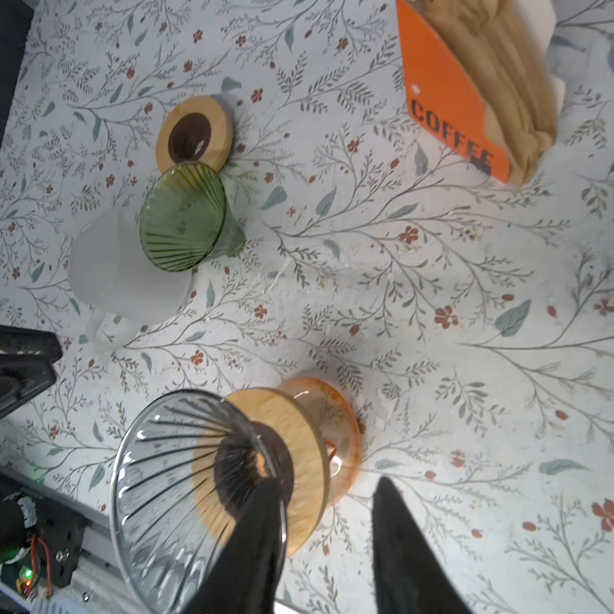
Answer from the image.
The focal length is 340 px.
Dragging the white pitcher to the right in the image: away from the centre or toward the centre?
Toward the centre

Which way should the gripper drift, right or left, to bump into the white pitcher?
Left

